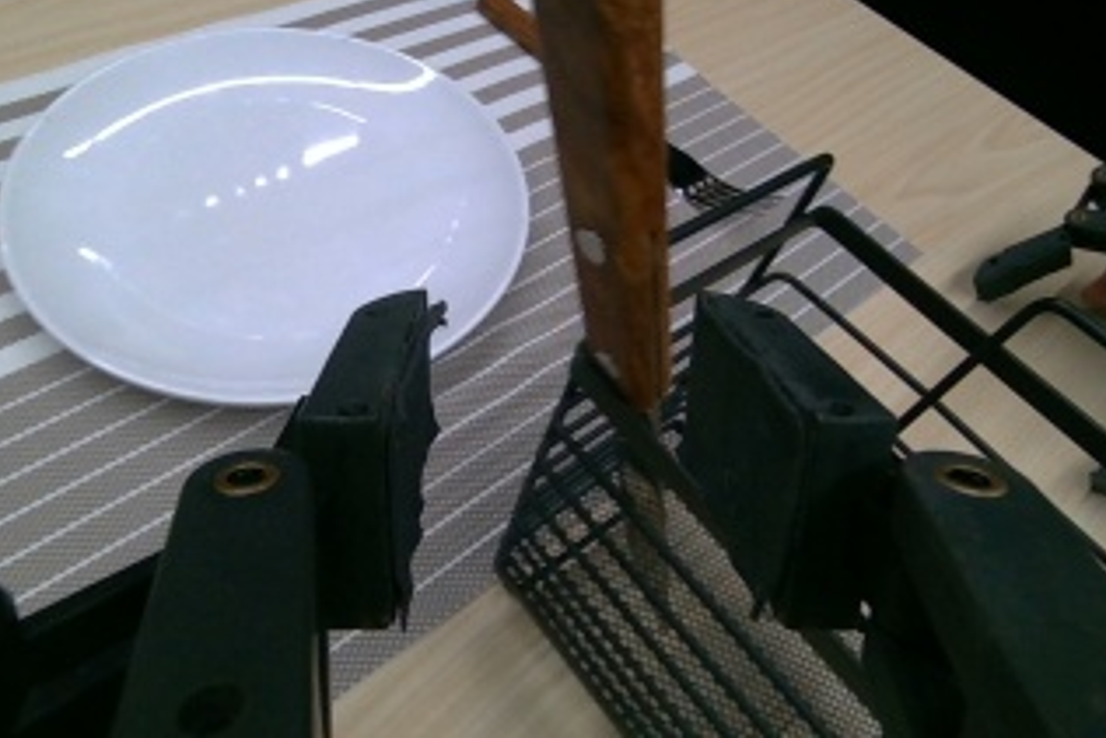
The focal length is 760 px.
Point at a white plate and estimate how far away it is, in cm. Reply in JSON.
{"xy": [267, 176], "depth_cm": 32.0}
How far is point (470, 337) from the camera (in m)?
0.293
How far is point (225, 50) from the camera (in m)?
0.345
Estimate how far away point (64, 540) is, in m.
0.229
